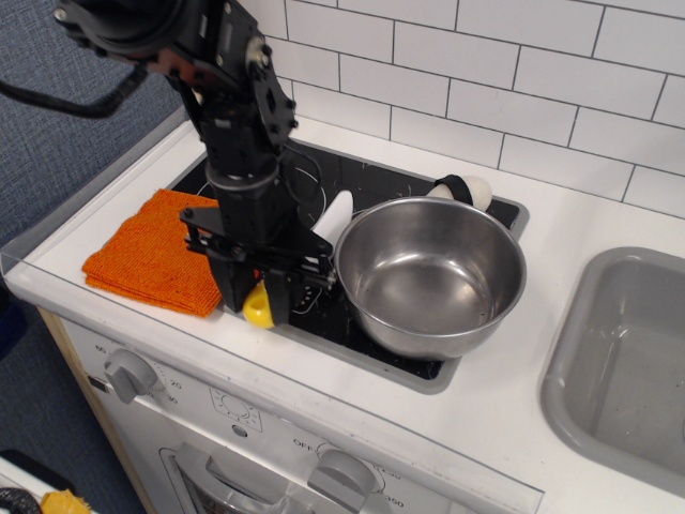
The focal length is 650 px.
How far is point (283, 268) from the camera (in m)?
0.38
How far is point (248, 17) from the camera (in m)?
0.30
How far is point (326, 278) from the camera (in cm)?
38.2
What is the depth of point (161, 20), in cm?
23.3
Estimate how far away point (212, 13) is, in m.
0.28
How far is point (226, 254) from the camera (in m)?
0.40
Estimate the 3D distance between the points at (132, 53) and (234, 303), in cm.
21.0
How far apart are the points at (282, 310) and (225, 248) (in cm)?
5.1
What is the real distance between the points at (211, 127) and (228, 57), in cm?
5.4
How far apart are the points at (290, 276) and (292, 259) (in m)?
0.01
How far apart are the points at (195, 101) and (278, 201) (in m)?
0.08
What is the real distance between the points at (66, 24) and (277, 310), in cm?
20.6
